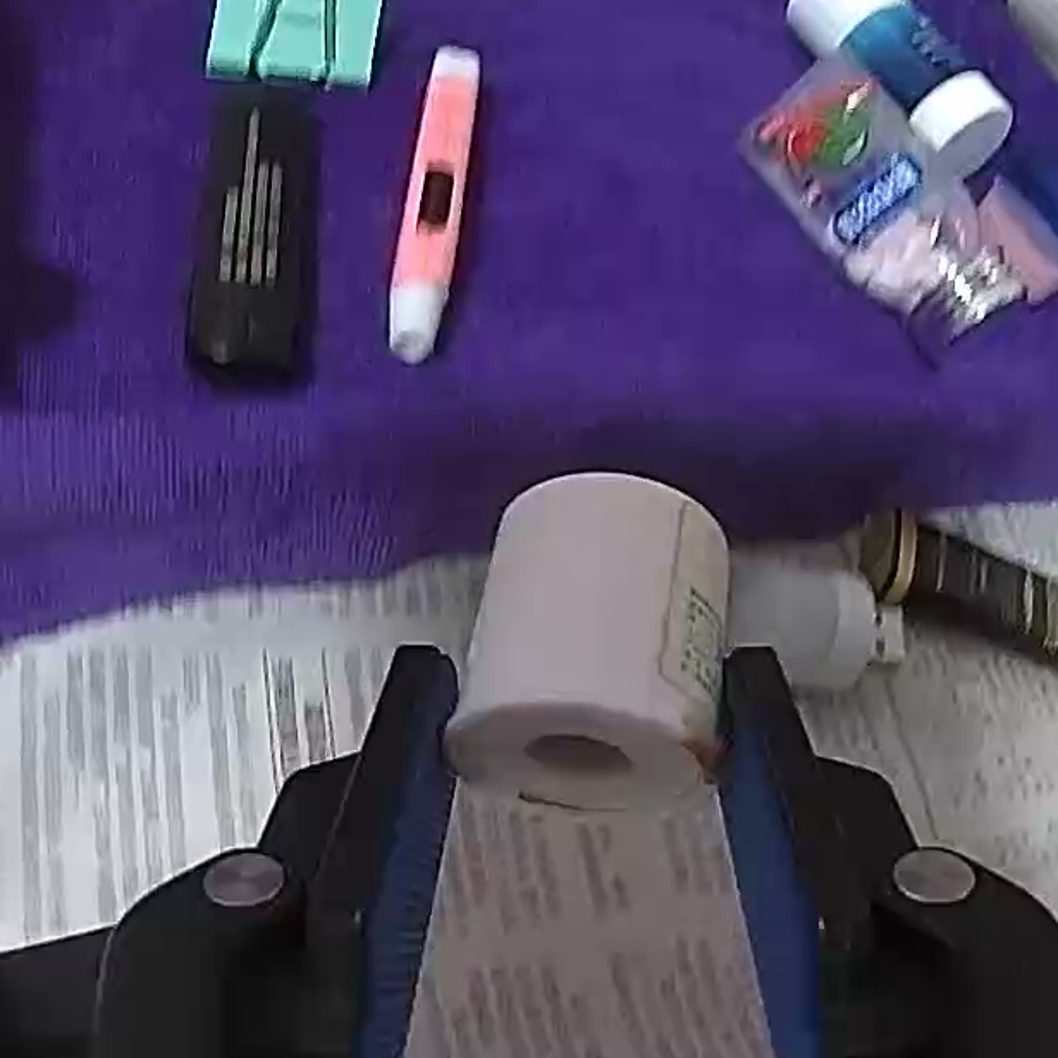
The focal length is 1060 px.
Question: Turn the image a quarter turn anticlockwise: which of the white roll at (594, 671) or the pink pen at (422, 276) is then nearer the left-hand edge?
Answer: the pink pen

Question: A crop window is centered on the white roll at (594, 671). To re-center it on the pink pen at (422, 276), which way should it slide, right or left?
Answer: left

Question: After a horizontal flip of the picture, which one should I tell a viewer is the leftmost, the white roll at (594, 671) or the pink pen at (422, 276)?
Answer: the white roll

